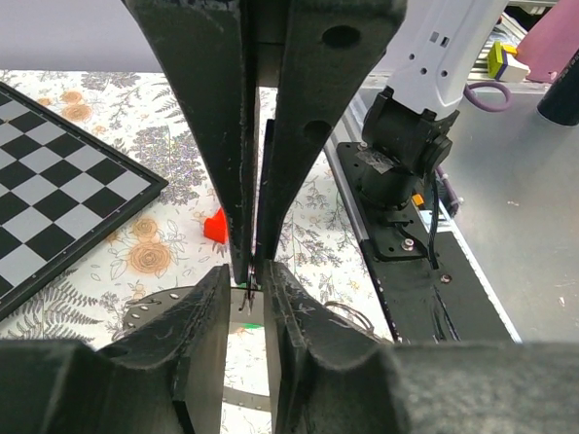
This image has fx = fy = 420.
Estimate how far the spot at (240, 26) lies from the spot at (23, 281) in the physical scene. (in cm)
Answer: 38.0 cm.
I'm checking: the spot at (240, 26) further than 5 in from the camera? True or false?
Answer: False.
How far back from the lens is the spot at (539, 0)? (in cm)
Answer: 111.2 cm.
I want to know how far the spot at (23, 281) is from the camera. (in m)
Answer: 0.364 m.
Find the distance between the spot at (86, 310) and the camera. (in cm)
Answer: 37.9 cm.
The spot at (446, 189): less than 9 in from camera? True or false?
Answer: False.
